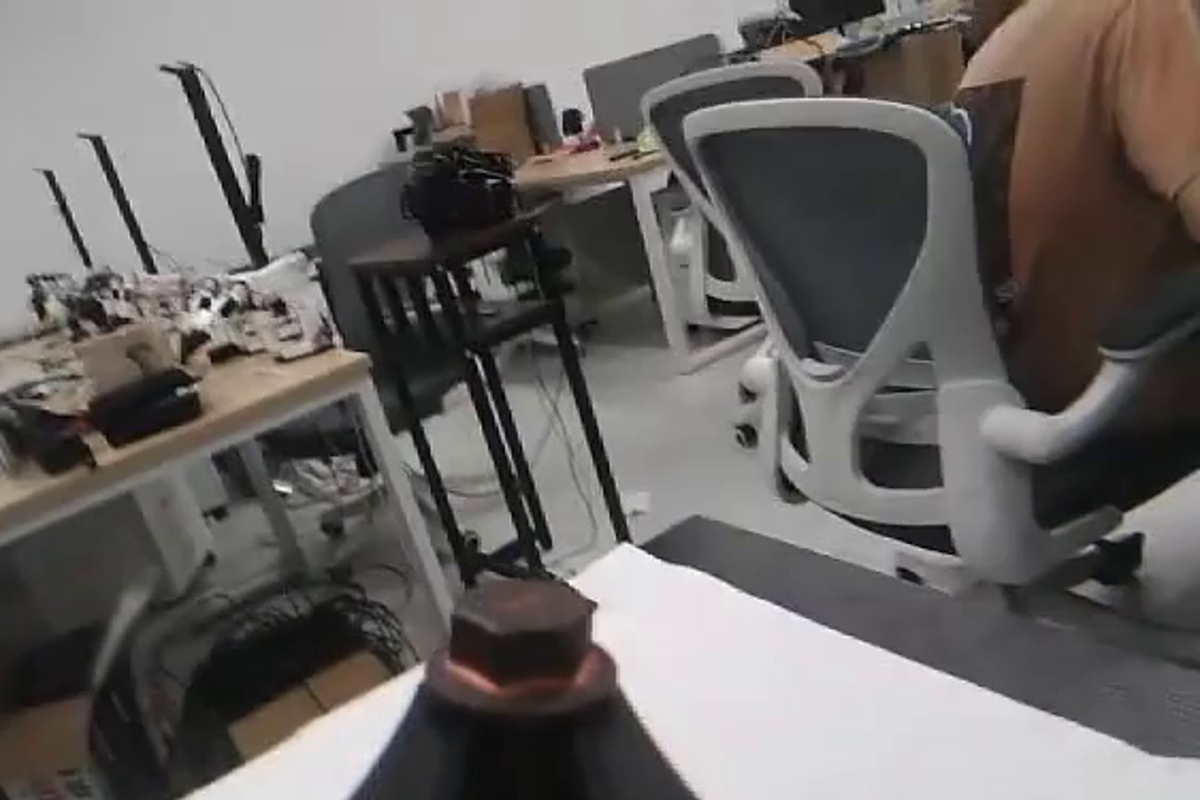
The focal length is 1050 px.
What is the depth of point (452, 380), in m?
2.564
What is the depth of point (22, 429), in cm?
184.2
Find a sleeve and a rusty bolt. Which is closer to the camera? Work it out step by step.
Sleeve: pixel (1154, 33), depth ≈ 114.7 cm
Rusty bolt: pixel (521, 630), depth ≈ 10.4 cm
Depths: 10.4 < 114.7
Closer: rusty bolt
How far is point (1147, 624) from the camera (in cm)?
157.3
